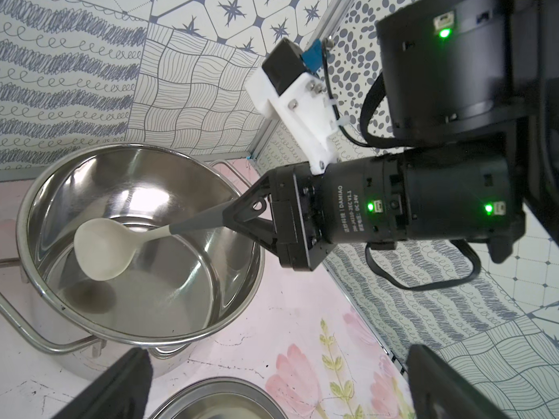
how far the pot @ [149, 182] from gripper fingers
Looks like 40.0 cm.
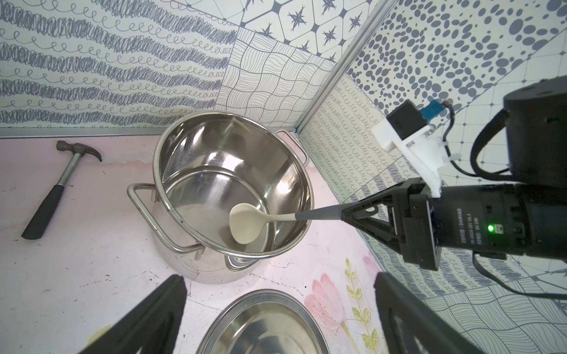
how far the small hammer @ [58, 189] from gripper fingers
Looks like 41.9 cm.
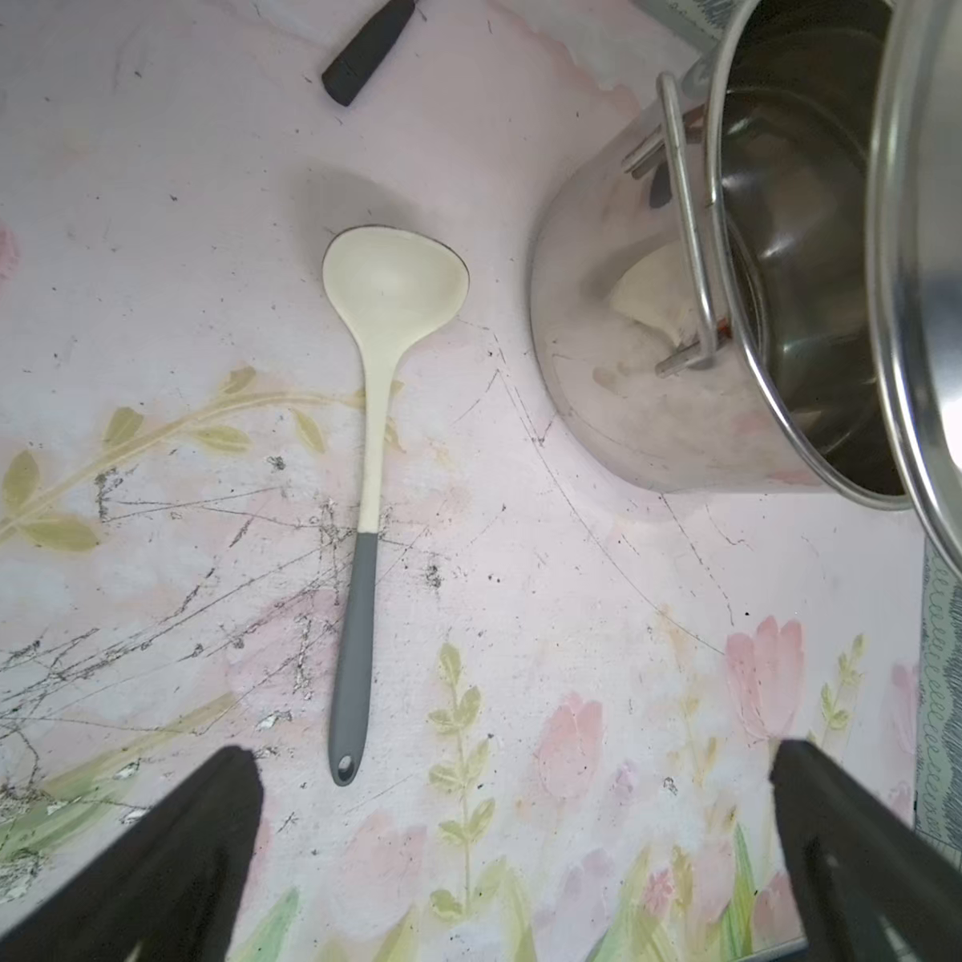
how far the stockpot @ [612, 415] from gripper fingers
Looks like 25.1 cm.
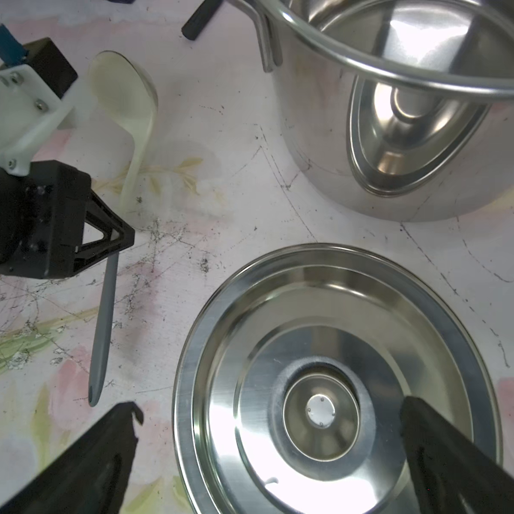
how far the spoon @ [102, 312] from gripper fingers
Looks like 23.9 cm.
